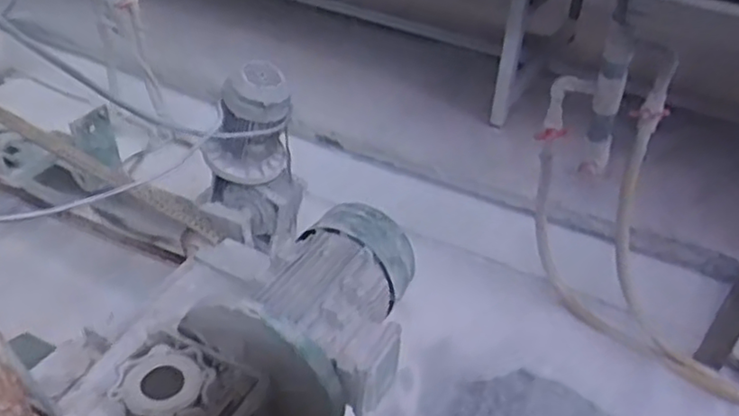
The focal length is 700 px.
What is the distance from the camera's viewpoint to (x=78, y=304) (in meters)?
1.815

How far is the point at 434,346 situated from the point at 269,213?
1.813 feet

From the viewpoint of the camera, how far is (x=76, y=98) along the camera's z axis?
8.158ft

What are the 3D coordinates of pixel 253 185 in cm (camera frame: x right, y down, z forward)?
(-26.3, -5.0, 158.3)

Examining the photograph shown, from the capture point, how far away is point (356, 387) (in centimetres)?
69.0

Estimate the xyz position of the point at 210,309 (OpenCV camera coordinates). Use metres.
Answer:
(-0.160, 0.102, 0.700)

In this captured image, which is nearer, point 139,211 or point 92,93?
point 139,211

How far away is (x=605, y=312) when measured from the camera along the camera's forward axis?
5.765ft

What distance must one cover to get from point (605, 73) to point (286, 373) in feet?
3.252

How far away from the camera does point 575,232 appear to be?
1.771 m

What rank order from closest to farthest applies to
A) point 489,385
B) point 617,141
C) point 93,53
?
point 617,141, point 489,385, point 93,53

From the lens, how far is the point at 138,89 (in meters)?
2.277

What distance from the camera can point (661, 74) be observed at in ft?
4.154

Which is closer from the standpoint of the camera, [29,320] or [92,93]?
[29,320]

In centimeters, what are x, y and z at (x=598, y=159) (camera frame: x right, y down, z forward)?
(49.6, -10.4, 150.8)

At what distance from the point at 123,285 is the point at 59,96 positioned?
1.079m

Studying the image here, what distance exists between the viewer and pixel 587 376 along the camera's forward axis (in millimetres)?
1648

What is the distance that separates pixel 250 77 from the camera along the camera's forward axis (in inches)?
56.87

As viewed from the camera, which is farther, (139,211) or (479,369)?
(139,211)

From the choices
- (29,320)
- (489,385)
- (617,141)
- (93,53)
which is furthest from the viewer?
(93,53)

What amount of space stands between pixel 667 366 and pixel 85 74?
6.523 feet

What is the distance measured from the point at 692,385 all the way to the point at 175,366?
1.407m

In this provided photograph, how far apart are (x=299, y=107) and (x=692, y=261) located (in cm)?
136.0
